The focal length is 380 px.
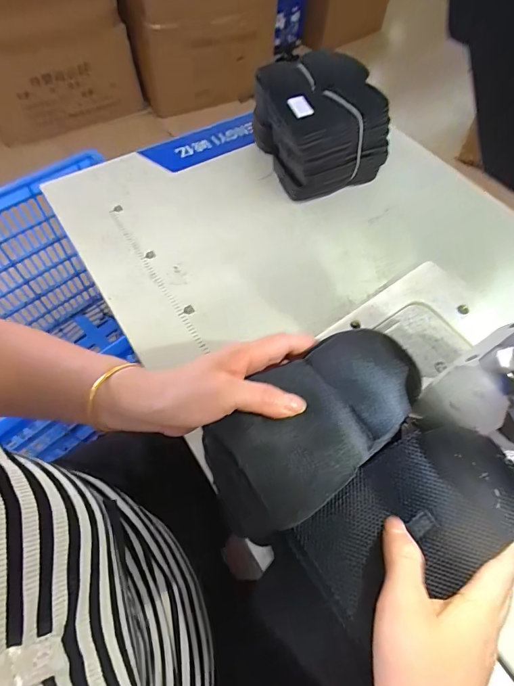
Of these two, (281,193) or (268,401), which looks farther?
(281,193)

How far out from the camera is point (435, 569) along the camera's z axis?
244 mm

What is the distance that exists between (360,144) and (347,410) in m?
0.382

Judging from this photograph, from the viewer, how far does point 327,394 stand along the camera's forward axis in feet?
0.916

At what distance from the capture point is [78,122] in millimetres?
1906

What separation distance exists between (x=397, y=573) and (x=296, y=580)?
0.099 m

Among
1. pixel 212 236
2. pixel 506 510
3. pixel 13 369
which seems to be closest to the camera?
pixel 506 510

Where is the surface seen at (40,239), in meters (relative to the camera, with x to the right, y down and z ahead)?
(-0.491, -0.235, 0.859)

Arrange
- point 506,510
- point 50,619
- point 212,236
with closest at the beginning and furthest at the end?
1. point 50,619
2. point 506,510
3. point 212,236

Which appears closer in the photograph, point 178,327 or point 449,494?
point 449,494

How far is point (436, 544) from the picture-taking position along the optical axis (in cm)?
24.8

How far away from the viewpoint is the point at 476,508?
247 millimetres

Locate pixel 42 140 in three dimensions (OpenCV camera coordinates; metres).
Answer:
(-1.010, -0.956, 1.791)

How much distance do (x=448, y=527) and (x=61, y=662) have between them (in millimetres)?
227

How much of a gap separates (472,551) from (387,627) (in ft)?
0.255

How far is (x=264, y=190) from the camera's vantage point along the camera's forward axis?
0.540m

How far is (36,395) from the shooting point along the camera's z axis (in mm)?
317

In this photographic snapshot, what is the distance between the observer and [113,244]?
0.478 meters

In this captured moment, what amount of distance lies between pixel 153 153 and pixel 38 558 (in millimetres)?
550

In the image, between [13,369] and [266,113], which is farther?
[266,113]

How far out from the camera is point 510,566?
0.238 metres

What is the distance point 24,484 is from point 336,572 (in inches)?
7.73

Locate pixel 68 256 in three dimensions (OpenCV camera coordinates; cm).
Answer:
(-46.8, -21.6, 94.2)
